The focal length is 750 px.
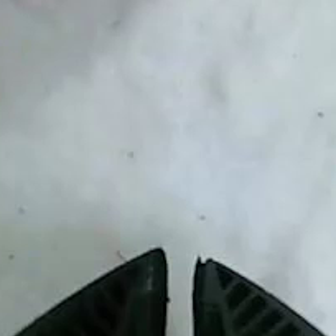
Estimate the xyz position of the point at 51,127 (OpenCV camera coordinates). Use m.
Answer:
(-0.028, -0.010, 0.183)

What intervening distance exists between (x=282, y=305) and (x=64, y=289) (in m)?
0.07

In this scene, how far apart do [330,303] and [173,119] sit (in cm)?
5.7

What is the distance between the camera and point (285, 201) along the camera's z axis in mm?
176

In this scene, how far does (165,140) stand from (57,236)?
1.36 inches

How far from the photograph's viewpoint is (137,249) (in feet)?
0.58

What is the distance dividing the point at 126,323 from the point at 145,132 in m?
0.07

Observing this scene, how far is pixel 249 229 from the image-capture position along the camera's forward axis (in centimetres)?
17.6

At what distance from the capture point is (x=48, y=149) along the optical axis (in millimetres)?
182

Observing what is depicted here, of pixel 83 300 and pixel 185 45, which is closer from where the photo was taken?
pixel 83 300

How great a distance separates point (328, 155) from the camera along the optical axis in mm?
177

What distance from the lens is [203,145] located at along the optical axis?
0.589 ft

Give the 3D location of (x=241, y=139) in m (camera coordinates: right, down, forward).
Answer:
(0.018, -0.007, 0.179)

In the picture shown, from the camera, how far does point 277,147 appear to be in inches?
7.01

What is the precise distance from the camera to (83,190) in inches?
7.09

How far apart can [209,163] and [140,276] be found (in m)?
0.05

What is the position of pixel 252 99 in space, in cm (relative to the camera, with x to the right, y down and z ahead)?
(2.1, -1.7, 18.0)

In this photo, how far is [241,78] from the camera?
18.1cm
